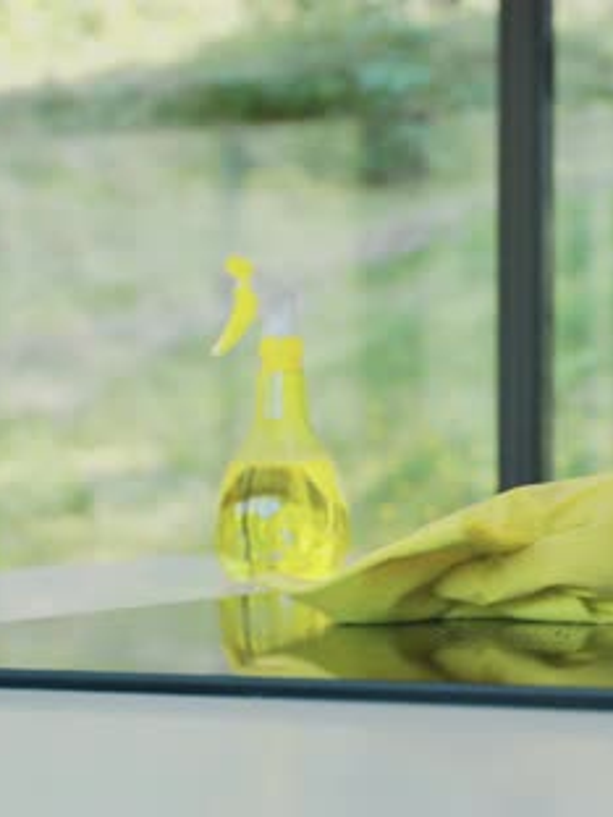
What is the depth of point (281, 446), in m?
1.916
